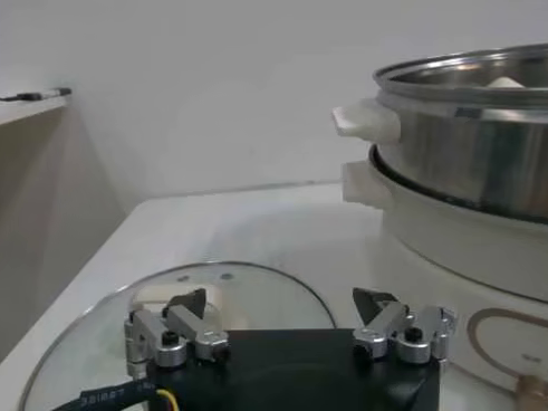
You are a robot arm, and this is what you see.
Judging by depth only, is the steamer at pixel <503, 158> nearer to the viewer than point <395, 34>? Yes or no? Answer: yes
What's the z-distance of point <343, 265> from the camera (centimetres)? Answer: 44.1cm
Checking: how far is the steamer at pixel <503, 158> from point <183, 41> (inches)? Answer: 20.8in
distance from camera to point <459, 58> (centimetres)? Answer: 39.5cm
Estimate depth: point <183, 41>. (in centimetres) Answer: 59.0cm
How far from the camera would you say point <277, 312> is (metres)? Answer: 0.371m
